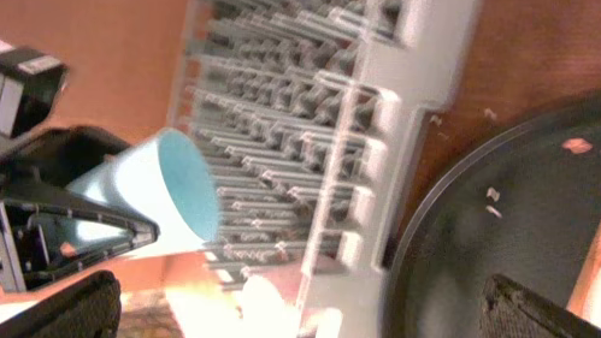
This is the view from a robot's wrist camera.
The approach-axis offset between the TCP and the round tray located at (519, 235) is 0.152 metres.
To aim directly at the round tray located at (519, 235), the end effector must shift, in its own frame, down.
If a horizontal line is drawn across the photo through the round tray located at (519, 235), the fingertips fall below it.
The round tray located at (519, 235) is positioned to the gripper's right.
